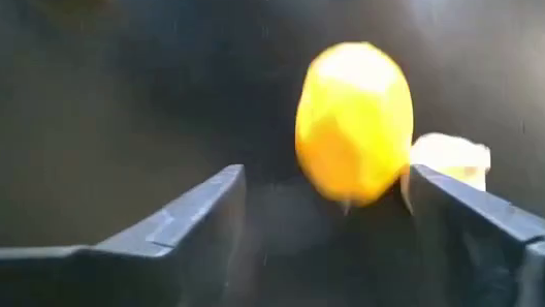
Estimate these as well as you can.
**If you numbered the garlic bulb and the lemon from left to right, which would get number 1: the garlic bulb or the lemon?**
the lemon

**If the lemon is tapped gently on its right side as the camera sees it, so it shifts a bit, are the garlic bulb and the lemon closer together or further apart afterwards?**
further apart

